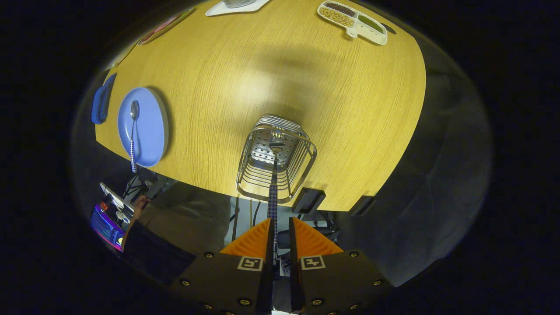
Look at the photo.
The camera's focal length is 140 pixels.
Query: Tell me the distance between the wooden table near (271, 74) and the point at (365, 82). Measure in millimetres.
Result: 168 mm
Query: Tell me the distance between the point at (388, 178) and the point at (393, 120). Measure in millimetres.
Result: 219 mm
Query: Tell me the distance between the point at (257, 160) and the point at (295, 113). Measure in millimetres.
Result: 113 mm
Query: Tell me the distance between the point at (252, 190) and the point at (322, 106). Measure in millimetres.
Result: 239 mm
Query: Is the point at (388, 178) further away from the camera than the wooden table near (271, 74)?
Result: yes
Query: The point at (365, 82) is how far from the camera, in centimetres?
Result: 18.8 cm
